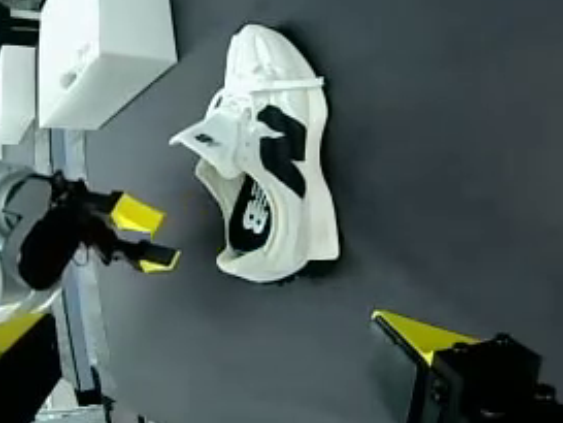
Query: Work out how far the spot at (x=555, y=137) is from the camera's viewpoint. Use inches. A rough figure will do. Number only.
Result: 12
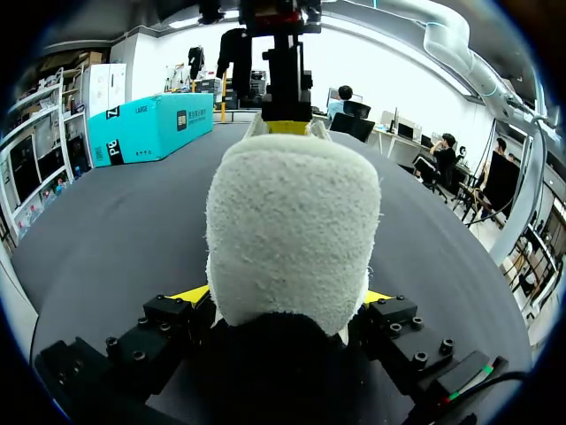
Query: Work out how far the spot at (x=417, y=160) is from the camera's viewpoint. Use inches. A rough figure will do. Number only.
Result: 100
